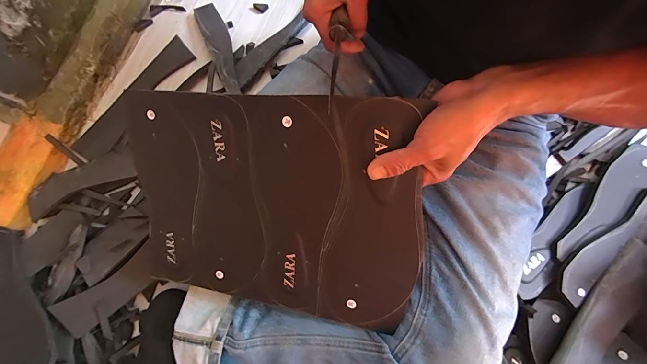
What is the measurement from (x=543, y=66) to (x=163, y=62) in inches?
23.48

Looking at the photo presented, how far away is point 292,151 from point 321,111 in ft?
0.173

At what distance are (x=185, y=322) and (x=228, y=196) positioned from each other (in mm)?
205

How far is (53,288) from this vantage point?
0.451m

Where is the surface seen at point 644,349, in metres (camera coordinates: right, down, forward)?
(0.464, 0.243, 0.431)

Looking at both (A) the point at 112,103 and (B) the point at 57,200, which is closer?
(B) the point at 57,200

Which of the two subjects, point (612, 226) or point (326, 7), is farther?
point (612, 226)

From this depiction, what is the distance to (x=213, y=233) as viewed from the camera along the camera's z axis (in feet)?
1.225

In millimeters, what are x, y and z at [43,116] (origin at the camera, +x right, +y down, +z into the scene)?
(-483, -113, 514)

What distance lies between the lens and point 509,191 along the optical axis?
0.351 metres

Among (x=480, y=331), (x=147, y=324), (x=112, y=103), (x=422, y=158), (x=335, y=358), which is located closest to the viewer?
(x=422, y=158)

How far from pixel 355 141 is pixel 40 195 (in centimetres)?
53.9

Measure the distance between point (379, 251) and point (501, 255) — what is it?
136mm

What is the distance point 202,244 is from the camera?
0.381 meters

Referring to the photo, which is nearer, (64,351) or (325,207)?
(325,207)

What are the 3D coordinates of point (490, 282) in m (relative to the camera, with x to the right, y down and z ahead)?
(0.175, 0.106, 0.313)

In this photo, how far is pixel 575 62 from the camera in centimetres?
24.1

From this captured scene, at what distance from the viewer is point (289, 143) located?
307 millimetres

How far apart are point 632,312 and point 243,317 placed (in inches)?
22.02

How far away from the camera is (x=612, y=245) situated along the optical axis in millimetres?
460

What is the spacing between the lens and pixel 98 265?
1.497 ft

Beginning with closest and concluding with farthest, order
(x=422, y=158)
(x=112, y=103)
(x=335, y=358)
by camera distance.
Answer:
(x=422, y=158) < (x=335, y=358) < (x=112, y=103)

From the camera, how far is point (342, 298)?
34.0 centimetres
